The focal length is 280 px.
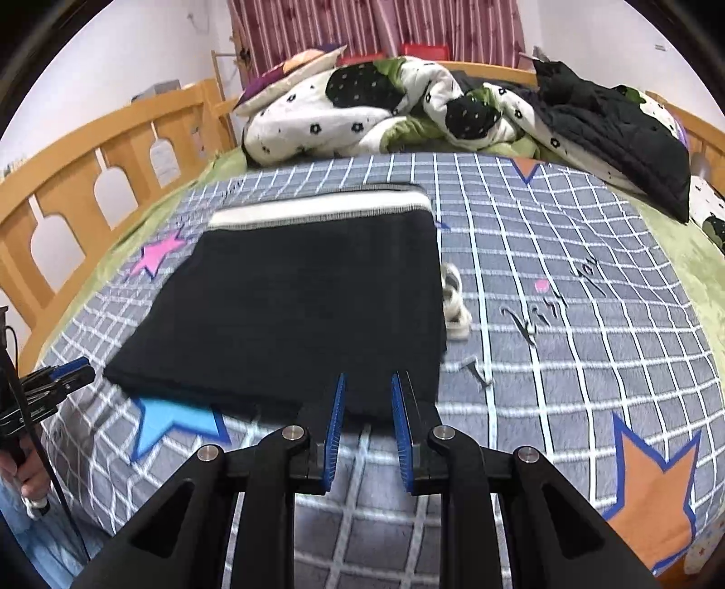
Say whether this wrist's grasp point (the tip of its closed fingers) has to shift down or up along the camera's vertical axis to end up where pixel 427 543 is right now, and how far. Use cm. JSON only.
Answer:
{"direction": "down", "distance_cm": 10.0}

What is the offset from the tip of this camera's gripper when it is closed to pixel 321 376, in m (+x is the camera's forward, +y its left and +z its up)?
(0.046, 0.031, -0.007)

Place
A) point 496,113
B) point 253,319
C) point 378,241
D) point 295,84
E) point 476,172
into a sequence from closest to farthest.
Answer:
point 253,319, point 378,241, point 476,172, point 496,113, point 295,84

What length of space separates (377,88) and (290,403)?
634mm

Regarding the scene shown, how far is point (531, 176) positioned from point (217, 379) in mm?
562

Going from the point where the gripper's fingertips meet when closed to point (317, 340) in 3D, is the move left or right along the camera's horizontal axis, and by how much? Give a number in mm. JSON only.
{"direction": "left", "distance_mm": 36}

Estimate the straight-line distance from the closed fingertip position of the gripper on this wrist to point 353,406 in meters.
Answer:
0.043

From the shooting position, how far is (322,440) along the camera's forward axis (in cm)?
7.9

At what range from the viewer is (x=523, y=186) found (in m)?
0.405

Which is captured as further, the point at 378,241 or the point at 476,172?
the point at 476,172

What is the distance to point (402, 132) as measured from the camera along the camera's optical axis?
1.748 ft

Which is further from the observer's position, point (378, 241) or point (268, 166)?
point (268, 166)

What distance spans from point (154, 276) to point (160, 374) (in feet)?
0.960

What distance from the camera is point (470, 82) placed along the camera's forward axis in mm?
564

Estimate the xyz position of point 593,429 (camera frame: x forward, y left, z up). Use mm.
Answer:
(142, -168, -90)

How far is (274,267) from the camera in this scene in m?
0.250

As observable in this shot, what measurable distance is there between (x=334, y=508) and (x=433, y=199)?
0.406 m

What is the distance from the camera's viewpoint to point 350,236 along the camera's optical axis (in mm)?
252

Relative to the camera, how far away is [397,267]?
21.7 cm

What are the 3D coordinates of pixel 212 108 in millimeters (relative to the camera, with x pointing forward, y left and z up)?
(802, 644, 834)

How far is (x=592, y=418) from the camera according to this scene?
0.486 ft

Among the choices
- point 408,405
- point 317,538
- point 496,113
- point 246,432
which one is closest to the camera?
point 408,405

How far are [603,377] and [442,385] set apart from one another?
14.7 cm

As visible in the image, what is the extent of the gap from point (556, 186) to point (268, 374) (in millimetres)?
527

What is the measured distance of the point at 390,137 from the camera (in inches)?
20.74

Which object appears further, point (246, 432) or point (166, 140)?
point (166, 140)

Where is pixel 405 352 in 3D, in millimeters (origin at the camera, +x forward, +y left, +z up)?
(177, -24, -28)
